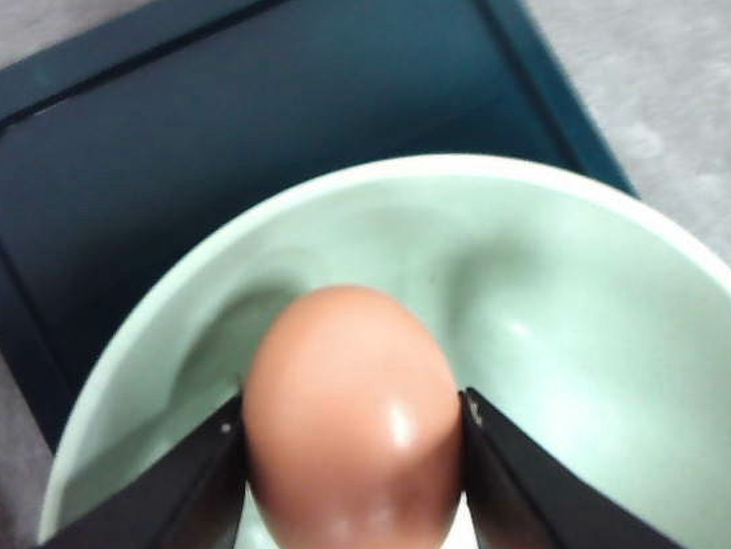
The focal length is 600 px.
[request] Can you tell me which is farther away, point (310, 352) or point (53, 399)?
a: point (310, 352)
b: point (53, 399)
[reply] b
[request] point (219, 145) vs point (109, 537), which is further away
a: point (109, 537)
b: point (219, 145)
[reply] b
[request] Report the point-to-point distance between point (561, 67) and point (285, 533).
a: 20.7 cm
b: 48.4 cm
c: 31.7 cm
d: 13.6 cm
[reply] d
